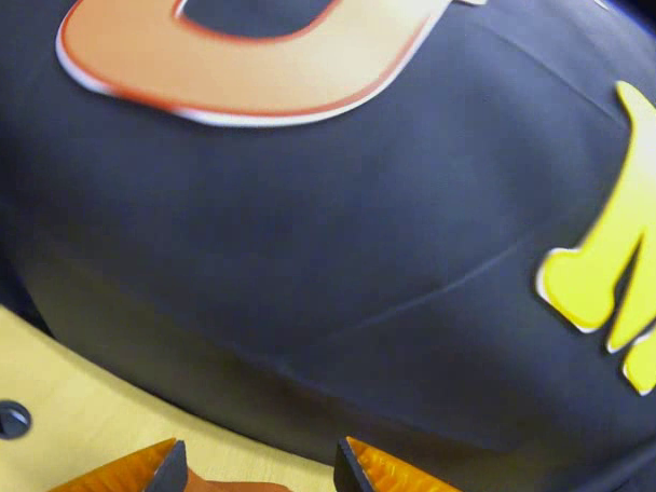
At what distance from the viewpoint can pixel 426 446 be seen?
28.8cm

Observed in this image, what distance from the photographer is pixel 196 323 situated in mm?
254

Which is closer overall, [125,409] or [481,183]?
[481,183]

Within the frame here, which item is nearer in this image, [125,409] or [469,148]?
[469,148]

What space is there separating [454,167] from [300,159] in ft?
0.354

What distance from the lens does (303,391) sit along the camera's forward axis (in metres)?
0.272

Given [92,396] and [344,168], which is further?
[92,396]

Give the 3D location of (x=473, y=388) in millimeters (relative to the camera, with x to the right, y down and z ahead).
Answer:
(138, 137, 269)

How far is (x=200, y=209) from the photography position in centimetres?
22.9

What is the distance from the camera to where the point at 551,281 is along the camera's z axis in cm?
25.1

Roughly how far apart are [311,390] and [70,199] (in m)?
0.275

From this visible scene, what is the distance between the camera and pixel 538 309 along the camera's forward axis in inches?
10.15

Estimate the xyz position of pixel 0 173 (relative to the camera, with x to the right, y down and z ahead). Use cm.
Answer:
(-29.2, -10.1, 20.7)

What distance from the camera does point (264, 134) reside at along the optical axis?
0.711 feet

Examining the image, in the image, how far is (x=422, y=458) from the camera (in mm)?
297

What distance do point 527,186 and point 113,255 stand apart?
1.098ft

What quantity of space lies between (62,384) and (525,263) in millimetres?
507

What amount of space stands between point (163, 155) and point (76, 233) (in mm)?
108

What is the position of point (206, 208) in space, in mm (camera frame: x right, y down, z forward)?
(-83, -32, 229)

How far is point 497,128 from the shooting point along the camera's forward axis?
0.762ft

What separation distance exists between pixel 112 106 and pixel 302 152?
0.151 meters
